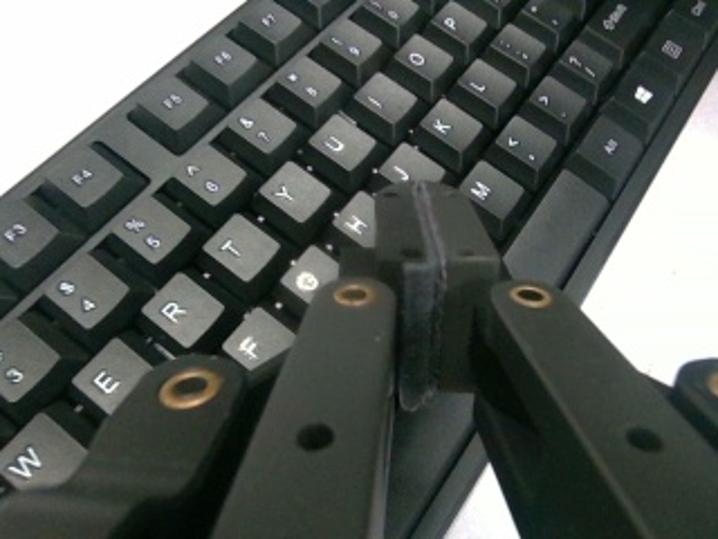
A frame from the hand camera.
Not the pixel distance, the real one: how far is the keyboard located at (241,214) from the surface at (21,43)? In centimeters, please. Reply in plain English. A straight line from the keyboard located at (241,214) to the surface at (21,43) would be 10.6 centimeters long.
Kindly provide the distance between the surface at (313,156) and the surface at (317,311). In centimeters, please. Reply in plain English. A straight line from the surface at (313,156) to the surface at (317,311) would be 6.2 centimeters long.
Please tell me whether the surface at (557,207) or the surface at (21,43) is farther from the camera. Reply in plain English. Comparing the surface at (557,207) with the surface at (21,43), the object at greater depth is the surface at (21,43).
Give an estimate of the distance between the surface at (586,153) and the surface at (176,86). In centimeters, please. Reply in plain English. From the surface at (586,153) to the surface at (176,86) it is 11.2 centimeters.
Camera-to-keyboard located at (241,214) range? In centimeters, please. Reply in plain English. The camera sees the keyboard located at (241,214) at a depth of 12.0 centimeters.
